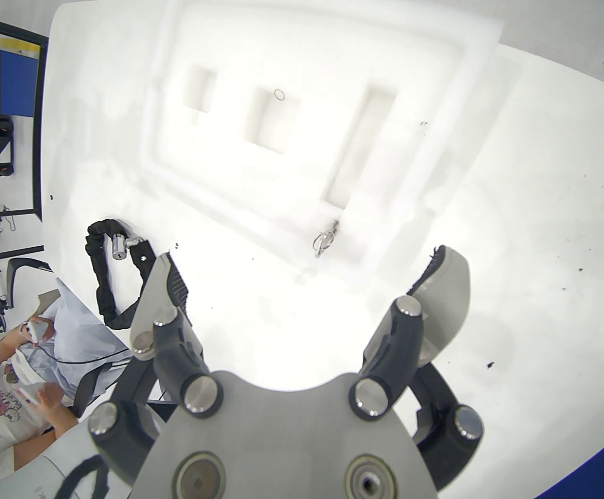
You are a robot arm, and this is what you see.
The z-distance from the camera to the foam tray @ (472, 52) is 0.134 metres.
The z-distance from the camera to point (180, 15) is 0.219 metres.
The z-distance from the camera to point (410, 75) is 0.155 metres.
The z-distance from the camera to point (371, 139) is 0.179 metres.
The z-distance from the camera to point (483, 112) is 0.167 metres.
